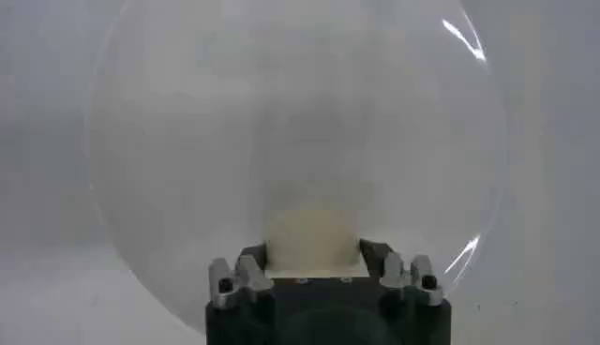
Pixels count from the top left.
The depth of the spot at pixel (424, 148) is 26 centimetres.
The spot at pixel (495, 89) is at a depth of 25 centimetres.
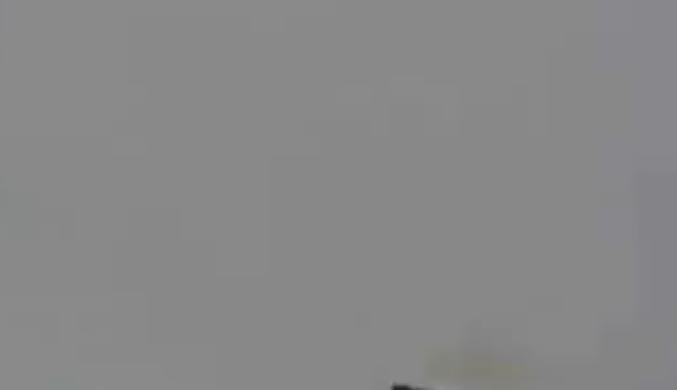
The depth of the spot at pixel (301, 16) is 61 centimetres.
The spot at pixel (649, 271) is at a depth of 60 centimetres.
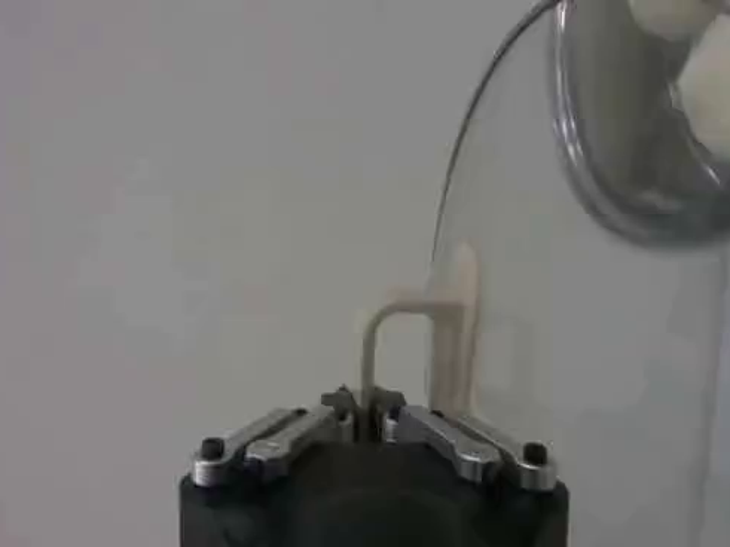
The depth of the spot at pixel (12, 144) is 50 centimetres.
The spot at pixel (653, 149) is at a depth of 28 centimetres.
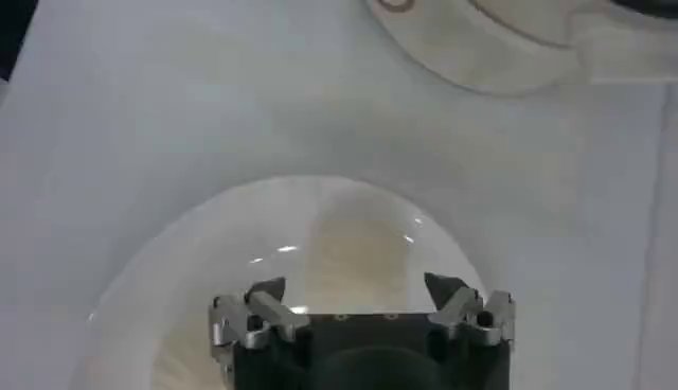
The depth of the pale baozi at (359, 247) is 27 centimetres.
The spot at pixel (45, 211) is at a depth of 23 centimetres.
